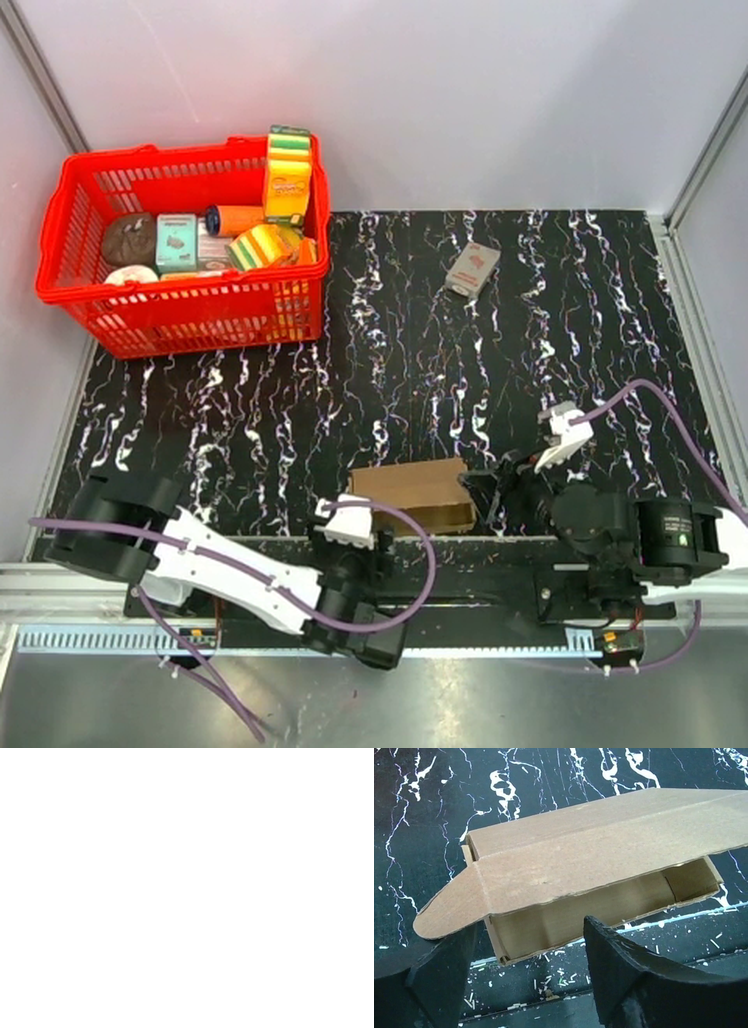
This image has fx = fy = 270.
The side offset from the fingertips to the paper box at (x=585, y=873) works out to 23mm to the right.
